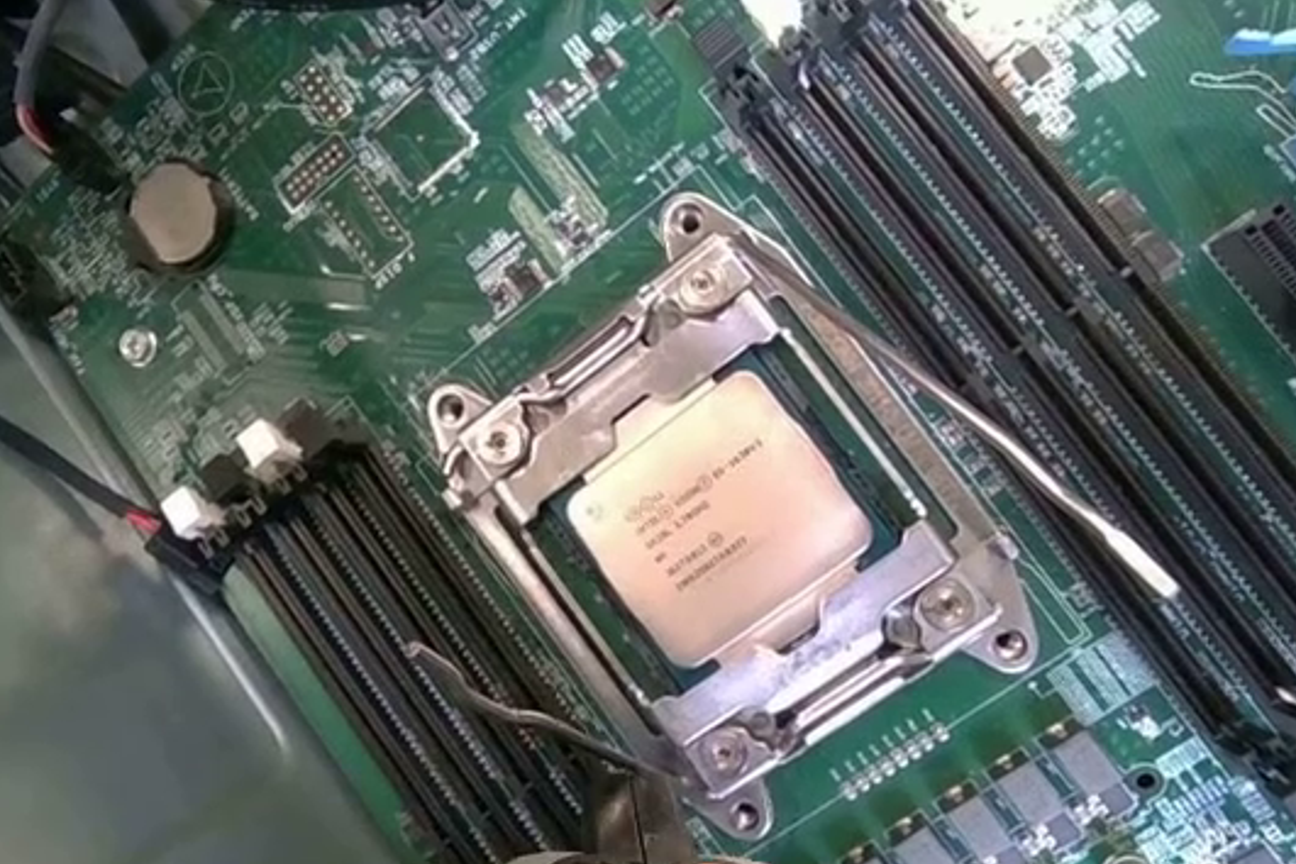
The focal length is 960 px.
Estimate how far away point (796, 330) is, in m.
0.167
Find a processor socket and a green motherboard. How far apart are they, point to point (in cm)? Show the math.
Processor socket: pixel (716, 523), depth ~ 16.7 cm
Green motherboard: pixel (450, 176), depth ~ 18.2 cm
Difference across the image ~ 8.2 cm
Depth difference = 18.2 - 16.7 = 1.5 cm
Distance = sqrt(difference across the image**2 + depth difference**2) = sqrt(8.2**2 + 1.5**2) = 8.3 cm
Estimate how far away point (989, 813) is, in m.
0.163
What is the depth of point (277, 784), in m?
0.180
